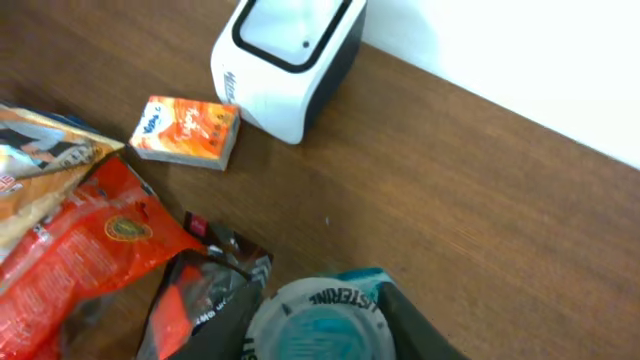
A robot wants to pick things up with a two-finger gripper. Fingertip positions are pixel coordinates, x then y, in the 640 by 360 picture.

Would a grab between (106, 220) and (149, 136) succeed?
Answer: No

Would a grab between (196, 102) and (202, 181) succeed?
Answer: Yes

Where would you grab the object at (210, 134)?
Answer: [[156, 181], [198, 96]]

